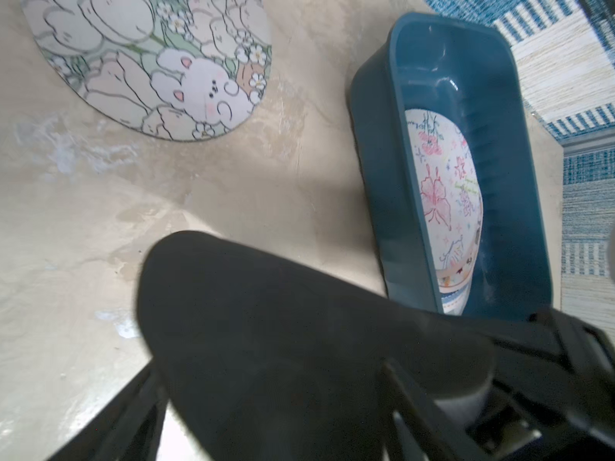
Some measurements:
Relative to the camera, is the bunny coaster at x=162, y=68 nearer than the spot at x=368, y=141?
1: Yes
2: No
1
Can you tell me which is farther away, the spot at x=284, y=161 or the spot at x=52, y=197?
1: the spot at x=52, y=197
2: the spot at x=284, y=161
2
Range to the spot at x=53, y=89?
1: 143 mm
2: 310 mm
1
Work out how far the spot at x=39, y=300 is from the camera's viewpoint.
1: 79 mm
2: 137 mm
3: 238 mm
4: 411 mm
2
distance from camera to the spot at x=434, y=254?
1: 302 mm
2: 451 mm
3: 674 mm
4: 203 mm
1
